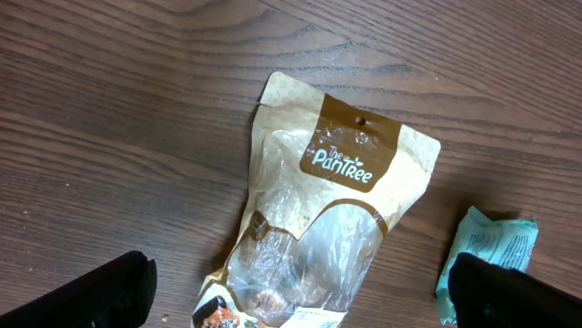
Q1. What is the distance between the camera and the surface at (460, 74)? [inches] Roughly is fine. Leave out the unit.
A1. 9

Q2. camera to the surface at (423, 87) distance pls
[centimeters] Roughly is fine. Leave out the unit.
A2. 24

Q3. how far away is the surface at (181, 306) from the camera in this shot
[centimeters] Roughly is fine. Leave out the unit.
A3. 26

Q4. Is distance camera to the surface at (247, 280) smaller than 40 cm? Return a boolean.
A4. True

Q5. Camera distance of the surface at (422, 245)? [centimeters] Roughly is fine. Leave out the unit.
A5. 28

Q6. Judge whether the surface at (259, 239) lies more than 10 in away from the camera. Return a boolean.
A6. False

